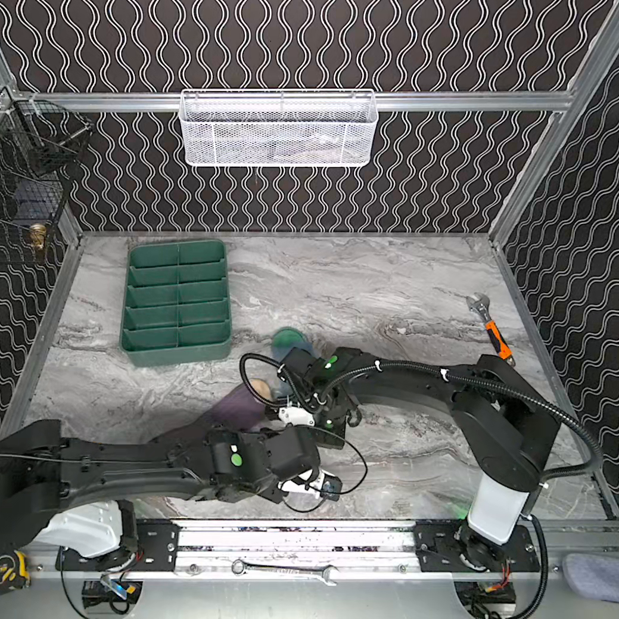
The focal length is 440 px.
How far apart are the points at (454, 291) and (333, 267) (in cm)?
30.3
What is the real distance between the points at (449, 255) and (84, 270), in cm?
96.3
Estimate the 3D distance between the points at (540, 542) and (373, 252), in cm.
70.7
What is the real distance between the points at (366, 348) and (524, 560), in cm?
46.0
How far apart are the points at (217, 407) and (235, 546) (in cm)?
25.4
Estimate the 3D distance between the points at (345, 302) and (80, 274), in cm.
67.8
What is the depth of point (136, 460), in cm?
49.0
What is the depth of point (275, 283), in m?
1.127
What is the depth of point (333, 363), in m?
0.670
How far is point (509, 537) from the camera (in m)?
0.625
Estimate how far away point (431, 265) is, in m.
1.167
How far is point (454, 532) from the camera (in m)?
0.771
